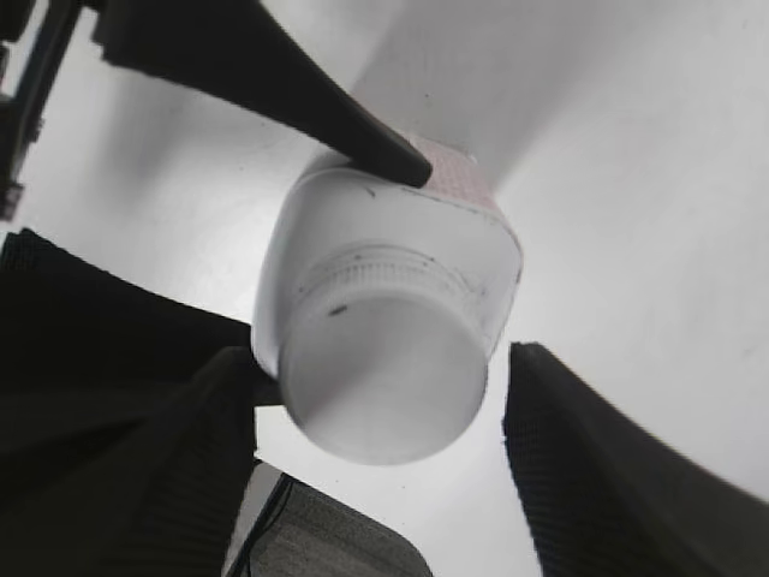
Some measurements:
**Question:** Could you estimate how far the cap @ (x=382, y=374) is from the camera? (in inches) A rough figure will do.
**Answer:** 4

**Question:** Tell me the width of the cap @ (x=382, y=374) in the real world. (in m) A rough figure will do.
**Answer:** 0.04

